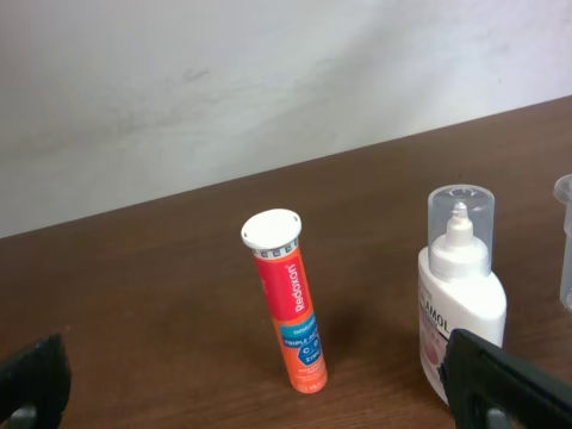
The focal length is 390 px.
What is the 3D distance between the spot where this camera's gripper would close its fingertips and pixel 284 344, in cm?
16.7

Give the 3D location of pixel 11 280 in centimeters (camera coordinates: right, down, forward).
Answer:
(-37.5, 9.0, 50.0)

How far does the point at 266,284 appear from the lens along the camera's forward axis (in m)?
0.23

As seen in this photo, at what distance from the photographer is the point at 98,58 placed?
53.3 centimetres

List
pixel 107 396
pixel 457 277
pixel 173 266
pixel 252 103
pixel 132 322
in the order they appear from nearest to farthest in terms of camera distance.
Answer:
pixel 457 277 → pixel 107 396 → pixel 132 322 → pixel 173 266 → pixel 252 103

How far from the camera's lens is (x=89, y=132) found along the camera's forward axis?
577 millimetres

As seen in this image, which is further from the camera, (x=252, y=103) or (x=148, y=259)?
(x=252, y=103)

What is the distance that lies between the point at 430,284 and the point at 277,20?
0.46 m

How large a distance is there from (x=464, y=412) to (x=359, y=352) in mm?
218

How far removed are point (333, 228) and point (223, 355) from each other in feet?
0.64

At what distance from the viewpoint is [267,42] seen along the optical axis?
21.78 inches

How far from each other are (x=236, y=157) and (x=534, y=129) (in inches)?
17.14

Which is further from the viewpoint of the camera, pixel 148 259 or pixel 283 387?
pixel 148 259

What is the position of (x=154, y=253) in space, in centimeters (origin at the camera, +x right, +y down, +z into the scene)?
(-16.8, 5.0, 48.4)

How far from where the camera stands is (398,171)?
1.769 feet

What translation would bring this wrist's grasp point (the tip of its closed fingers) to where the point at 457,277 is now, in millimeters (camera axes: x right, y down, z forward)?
(96, -1, 112)

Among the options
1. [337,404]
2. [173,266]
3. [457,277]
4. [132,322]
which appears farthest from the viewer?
[173,266]

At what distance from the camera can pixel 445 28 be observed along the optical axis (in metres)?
0.58

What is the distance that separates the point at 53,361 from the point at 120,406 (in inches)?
9.98

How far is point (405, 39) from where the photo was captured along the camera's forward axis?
57.6 cm

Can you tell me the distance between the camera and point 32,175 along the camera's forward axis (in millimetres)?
596

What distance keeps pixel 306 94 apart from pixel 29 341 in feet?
1.58

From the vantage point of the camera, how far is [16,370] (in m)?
0.07

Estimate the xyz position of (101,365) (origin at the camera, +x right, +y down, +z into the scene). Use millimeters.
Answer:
(-166, 136, 336)

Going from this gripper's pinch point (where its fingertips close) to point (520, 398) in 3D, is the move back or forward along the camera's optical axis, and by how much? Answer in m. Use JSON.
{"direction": "back", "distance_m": 0.024}

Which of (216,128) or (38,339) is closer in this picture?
(38,339)

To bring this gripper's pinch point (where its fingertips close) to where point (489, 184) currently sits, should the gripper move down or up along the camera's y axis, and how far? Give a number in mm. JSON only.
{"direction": "up", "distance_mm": 69}
